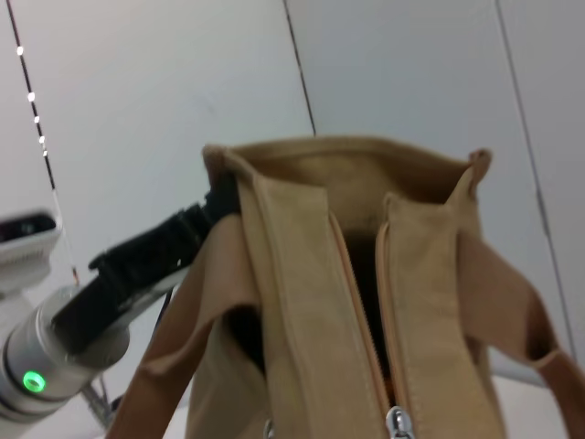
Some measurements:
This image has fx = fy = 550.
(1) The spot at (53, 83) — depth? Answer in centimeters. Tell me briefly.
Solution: The estimated depth of the spot at (53, 83) from the camera is 74.9cm.
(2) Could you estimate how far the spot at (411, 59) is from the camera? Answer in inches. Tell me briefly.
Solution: In camera coordinates, the spot at (411, 59) has a depth of 27.4in.
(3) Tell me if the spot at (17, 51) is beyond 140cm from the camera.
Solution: no
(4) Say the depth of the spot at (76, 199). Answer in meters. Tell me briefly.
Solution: From the viewpoint of this photo, the spot at (76, 199) is 0.754m away.
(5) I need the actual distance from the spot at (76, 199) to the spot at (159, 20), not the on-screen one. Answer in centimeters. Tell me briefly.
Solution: The vector from the spot at (76, 199) to the spot at (159, 20) has a length of 28.8cm.
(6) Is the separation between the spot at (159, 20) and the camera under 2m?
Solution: yes
